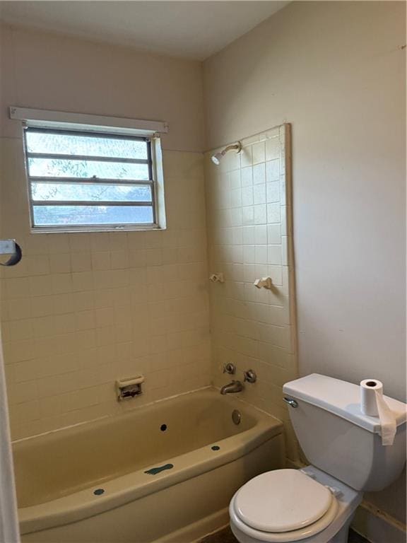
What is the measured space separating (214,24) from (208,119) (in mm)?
578

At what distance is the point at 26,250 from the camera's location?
6.81ft

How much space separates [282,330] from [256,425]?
550mm

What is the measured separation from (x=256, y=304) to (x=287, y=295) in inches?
10.8

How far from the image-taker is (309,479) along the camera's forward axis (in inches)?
65.0

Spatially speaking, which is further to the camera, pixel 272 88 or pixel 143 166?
pixel 143 166

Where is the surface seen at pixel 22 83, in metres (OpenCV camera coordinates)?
(-0.93, -0.97, 2.03)

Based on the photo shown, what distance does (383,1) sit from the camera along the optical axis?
1.51 metres

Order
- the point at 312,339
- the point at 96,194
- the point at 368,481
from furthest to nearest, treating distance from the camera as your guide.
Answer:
the point at 96,194 → the point at 312,339 → the point at 368,481

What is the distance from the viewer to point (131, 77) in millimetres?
2320

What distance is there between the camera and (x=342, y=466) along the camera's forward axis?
1612mm

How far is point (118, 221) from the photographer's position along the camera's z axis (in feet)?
7.97

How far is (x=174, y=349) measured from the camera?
8.43ft

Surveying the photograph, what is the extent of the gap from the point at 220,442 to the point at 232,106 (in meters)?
1.88

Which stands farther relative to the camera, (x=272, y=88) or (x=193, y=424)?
(x=193, y=424)

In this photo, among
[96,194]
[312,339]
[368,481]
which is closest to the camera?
[368,481]

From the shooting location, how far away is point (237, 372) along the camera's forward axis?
2.49 m

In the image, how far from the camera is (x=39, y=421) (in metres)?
2.17

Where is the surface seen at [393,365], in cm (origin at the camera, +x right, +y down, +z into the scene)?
(78, 39, 162)

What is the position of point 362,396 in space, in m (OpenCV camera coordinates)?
(0.60, 0.48, 1.49)

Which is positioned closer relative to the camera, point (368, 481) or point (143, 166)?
point (368, 481)

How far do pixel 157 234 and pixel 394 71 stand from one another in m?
1.50

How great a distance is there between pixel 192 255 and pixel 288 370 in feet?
3.17
